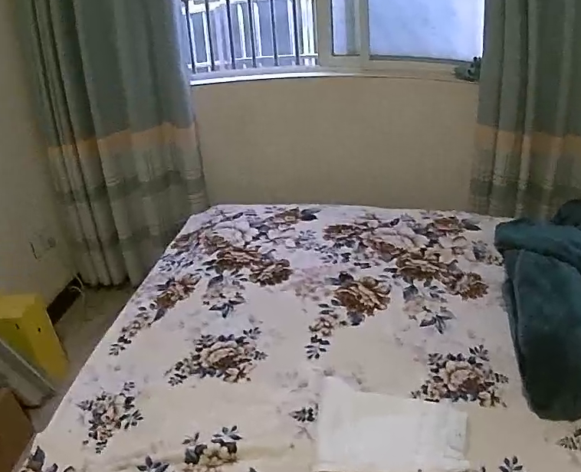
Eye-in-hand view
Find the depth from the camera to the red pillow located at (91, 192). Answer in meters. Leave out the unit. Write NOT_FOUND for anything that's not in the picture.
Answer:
NOT_FOUND
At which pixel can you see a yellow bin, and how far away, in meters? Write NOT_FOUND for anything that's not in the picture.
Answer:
(24, 329), 1.539 m
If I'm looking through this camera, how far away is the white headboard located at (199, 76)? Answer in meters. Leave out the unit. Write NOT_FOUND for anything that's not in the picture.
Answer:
NOT_FOUND
